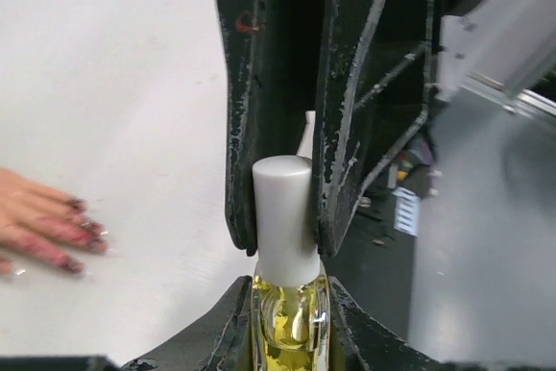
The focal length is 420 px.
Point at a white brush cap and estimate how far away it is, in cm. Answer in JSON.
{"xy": [283, 173], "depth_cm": 10.4}
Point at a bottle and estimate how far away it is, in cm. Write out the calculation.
Location: (292, 287)
Edges: (253, 284), (328, 284)
Size in pixels = 328 - 253 = 75 px
Physical size ~ 2.2 cm
Distance from the camera = focal length * physical size / size in pixels = 420 * 2.2 / 75 = 12.3 cm
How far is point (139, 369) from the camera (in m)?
0.069
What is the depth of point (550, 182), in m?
0.697
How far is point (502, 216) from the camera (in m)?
0.619
